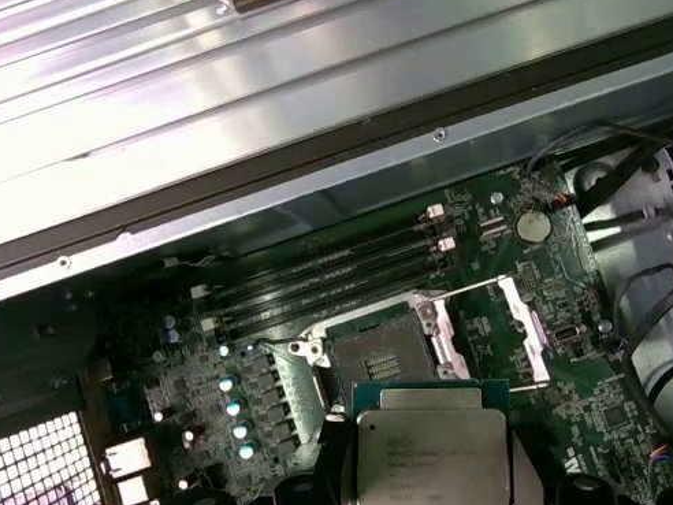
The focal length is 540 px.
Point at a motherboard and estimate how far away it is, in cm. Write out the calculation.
Location: (484, 320)
Edge pixels: (106, 335), (614, 333)
Apparent size = sqrt((614 - 106)^2 + (335 - 333)^2) = 508 px
Actual size ≈ 30.9 cm
Depth = focal length * actual size / apparent size = 540 * 30.9 / 508 = 32.8 cm
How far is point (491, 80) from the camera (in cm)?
18.7
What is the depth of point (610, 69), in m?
0.187
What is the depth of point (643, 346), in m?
0.336
